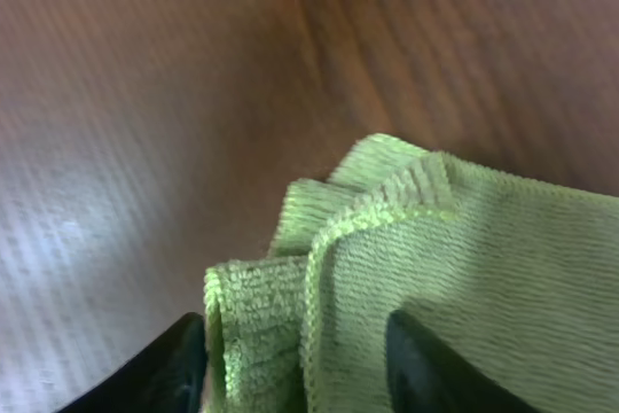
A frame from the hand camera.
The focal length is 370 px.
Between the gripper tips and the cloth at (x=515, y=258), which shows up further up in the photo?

the cloth at (x=515, y=258)

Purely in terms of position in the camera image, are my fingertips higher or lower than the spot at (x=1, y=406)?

higher

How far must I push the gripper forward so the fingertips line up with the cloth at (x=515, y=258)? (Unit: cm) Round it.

4

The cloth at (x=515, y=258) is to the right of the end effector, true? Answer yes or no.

yes

